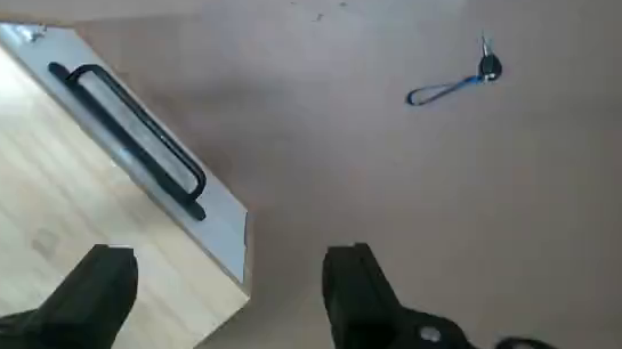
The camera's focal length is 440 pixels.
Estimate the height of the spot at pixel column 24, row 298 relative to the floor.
210 millimetres

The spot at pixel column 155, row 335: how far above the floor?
211 millimetres

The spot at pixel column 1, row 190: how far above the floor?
210 millimetres

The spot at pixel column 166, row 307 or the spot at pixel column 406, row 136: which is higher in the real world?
the spot at pixel column 166, row 307

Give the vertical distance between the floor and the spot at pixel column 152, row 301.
211 millimetres

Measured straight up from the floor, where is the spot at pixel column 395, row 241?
0 millimetres

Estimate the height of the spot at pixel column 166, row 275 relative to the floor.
211 millimetres

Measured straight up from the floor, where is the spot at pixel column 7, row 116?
209 millimetres

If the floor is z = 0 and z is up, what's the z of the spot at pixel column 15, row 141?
209 millimetres

